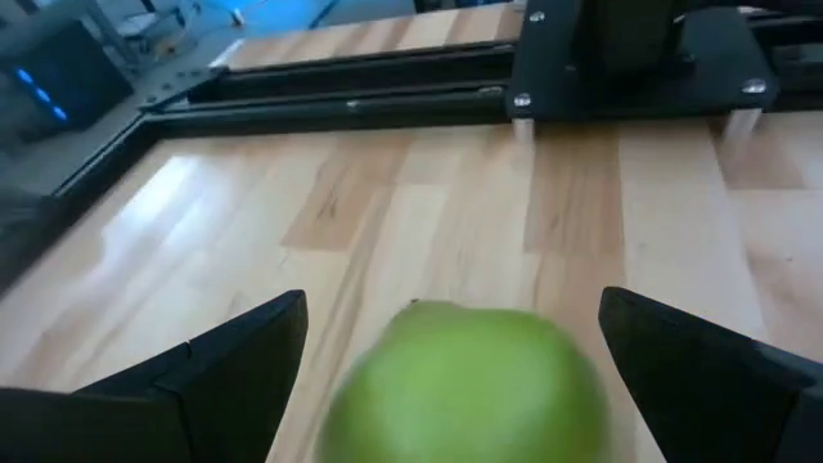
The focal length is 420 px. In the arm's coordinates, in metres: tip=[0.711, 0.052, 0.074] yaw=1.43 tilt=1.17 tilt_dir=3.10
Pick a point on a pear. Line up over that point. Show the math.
Pear: at (470, 385)
Spot straight below the gripper: (456, 318)
Error right in the image ≈ 0.002 m
Error up in the image ≈ -0.020 m
Image right, in the arm's axes = (cos(yaw), sin(yaw)) = (cos(1.43), sin(1.43)) = (0.140, 0.990)
Image up, in the arm's axes = (-sin(yaw), cos(yaw)) = (-0.990, 0.140)
Move = error right · image right + error up · image up = 0.002 · (0.140, 0.990) + (-0.020) · (-0.990, 0.140) = (0.020, -0.001) m
Target = tip + move = (0.711, 0.052) + (0.020, -0.001) = (0.731, 0.051) m
Length of the move = √(0.020² + (-0.001)²) = 0.02002 m
Already lined up (within 0.02 m)? 0.02002 ≥ 0.02, so no
